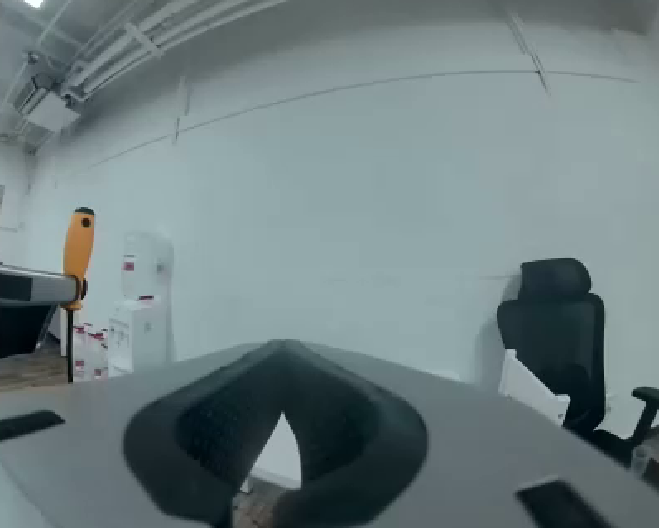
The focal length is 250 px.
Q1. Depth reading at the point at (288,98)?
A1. 1.29 meters.

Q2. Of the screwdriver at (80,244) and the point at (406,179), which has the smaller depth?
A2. The screwdriver at (80,244).

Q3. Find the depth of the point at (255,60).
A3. 1.35 meters.

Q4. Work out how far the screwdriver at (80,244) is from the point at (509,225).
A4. 1.39 meters.

